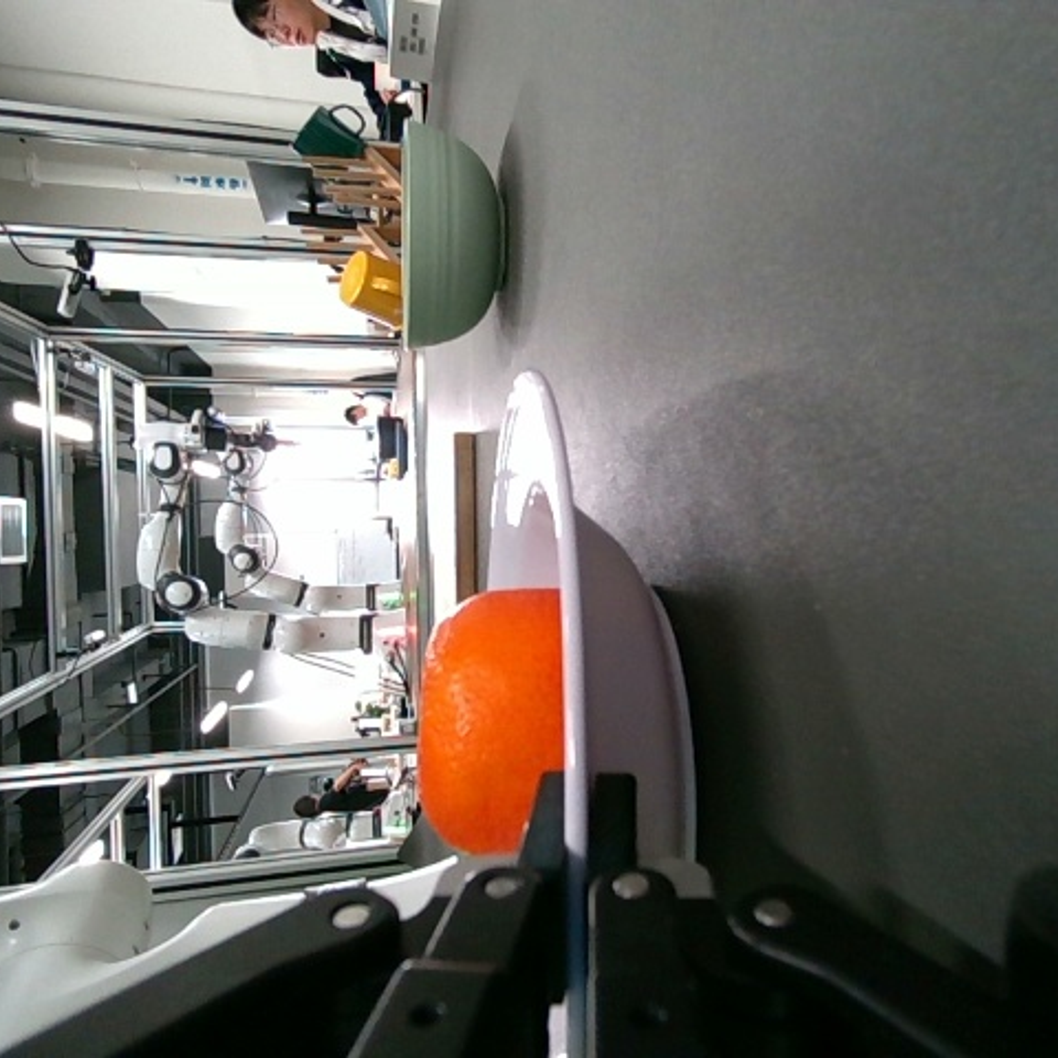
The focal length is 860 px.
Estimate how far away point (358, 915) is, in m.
0.110
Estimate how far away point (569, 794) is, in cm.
13.9
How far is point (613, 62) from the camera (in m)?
0.268
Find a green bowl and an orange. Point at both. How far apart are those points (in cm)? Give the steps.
Green bowl: at (455, 241), depth ≈ 47.1 cm
Orange: at (494, 699), depth ≈ 18.3 cm
Difference across the image ≈ 20.8 cm
Depth difference = 47.1 − 18.3 = 28.8 cm
Distance = √(difference across the image² + depth difference²) = √(20.8² + 28.8²) = 35.5 cm
